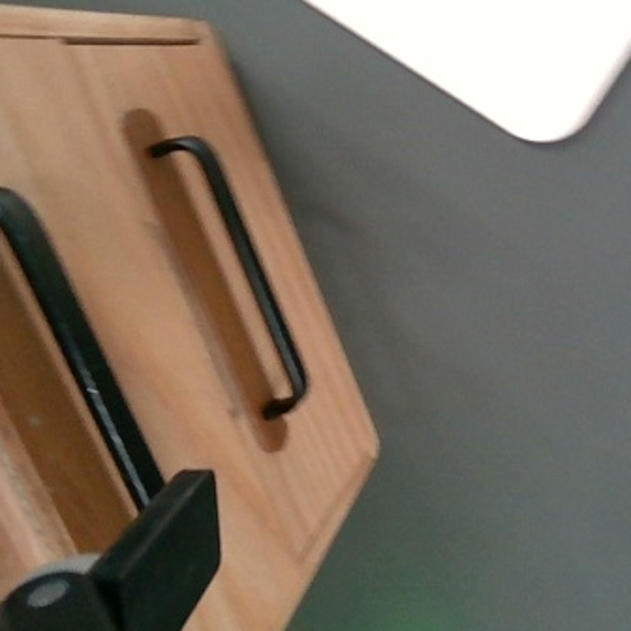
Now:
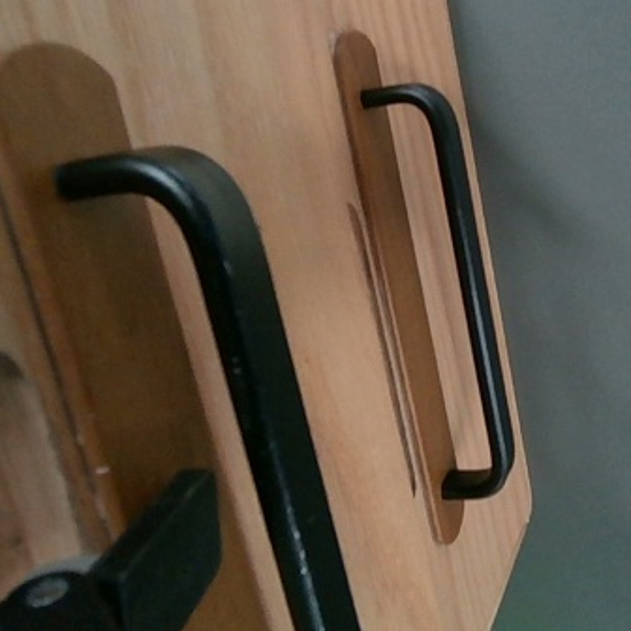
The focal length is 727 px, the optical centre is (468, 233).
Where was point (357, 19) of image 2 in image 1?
[141, 100]
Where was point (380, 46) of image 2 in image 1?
[163, 114]
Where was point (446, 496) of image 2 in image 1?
[266, 418]
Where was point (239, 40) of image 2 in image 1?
[40, 127]
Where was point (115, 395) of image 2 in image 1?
out of view
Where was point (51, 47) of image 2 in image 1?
out of view
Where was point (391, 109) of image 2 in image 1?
[174, 156]
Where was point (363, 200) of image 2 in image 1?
[162, 218]
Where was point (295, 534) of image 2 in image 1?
[87, 376]
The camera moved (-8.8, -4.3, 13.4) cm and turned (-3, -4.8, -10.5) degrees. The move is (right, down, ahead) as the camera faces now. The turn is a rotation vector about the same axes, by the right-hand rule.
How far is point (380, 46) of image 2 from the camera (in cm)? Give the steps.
Match in image 1: (163, 114)
Lens distortion: small
Corrected for the turn = (163, 114) rotated by (3, 4.8, 10.5) degrees = (258, 31)
Disparity in x = 258 - 380 = -122 px
Pixels from centre = 258 - 468 = -210 px
Depth = (focal length * move right - pixels from centre * move ahead) / disparity = (727 * (-8.8) - (-210) * 13.4) / (-122) = (-6397.6 - (-2814)) / (-122) = -3583.6 / (-122) = 29.4 cm
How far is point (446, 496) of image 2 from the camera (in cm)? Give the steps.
Match in image 1: (266, 418)
Lens distortion: small
Corrected for the turn = (266, 418) rotated by (3, 4.8, 10.5) degrees = (306, 342)
Disparity in y = 342 - 496 = -154 px
Pixels from centre = 342 - 233 = 109 px
Depth = (focal length * move down - pixels from centre * move ahead) / disparity = (727 * (-4.3) - 109 * 13.4) / (-154) = (-3126.1 - 1460.6) / (-154) = -4586.7 / (-154) = 29.8 cm
